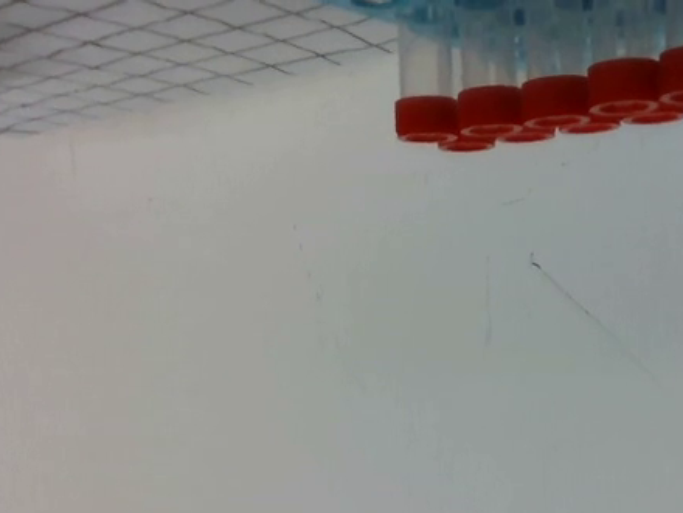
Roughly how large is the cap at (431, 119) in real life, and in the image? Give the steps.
True span ≈ 2.9 cm
Endpoints: (396, 119), (457, 119)
Apparent span = 457 - 396 = 61 px
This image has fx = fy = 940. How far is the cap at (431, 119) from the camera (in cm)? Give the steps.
Depth = focal length × true span / apparent span = 940 × 2.9 / 61 = 44.7 cm
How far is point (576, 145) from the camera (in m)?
0.629
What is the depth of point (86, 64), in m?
0.731
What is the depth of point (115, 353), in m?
0.928
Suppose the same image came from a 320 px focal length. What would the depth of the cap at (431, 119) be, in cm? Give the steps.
Depth = focal length × true span / apparent span = 320 × 2.9 / 61 = 15.2 cm
